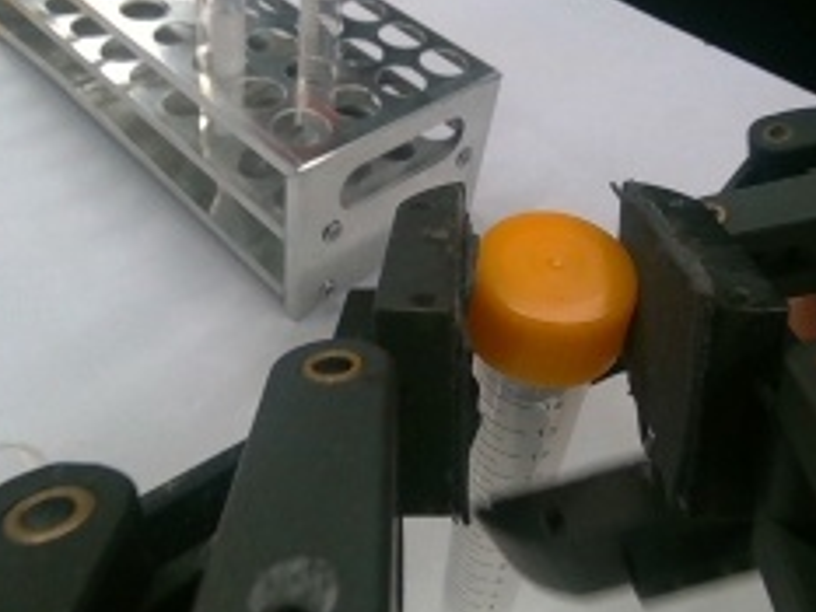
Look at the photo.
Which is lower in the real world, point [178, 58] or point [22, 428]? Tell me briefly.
It's point [22, 428].

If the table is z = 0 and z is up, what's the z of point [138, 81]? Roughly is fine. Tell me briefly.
Its height is 4 centimetres.

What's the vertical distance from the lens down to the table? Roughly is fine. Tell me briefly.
It's 23 centimetres up.

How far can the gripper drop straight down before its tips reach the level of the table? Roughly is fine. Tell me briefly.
The tips are 15 centimetres up.

